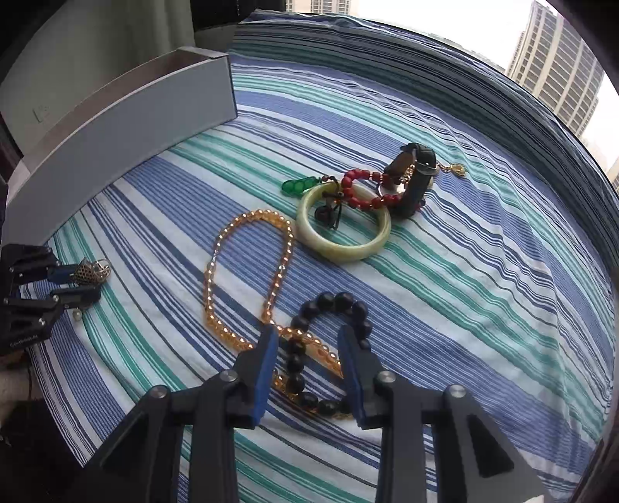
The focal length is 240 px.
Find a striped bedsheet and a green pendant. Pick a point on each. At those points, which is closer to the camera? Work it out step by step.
Striped bedsheet: pixel (488, 292), depth ≈ 17.1 cm
Green pendant: pixel (291, 187), depth ≈ 20.8 cm
Depths: 17.1 < 20.8
Closer: striped bedsheet
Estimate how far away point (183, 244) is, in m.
0.187
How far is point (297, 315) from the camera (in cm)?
16.0
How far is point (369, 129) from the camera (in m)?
0.271
